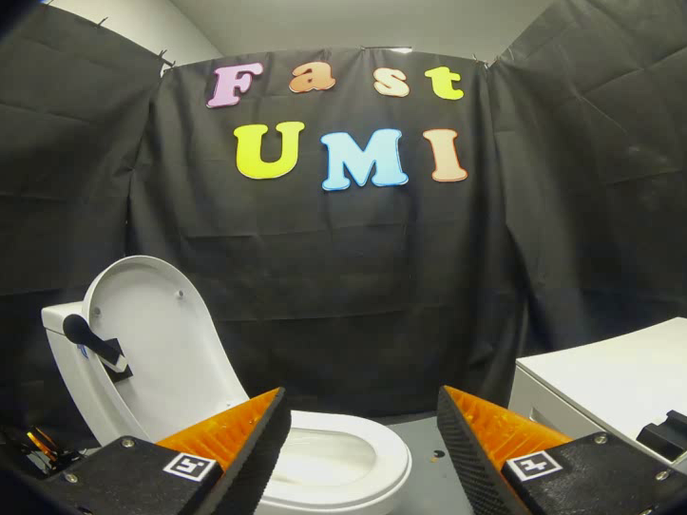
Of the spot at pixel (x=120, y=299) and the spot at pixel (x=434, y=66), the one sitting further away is the spot at pixel (x=434, y=66).
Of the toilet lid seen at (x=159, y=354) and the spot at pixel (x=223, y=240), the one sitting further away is the spot at pixel (x=223, y=240).
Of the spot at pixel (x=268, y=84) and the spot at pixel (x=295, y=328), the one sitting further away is the spot at pixel (x=268, y=84).
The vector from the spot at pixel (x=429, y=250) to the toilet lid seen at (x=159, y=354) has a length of 3.4 ft.
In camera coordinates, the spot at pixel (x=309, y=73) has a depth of 4.5 ft.
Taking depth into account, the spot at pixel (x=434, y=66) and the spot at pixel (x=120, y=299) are 5.9 ft apart.
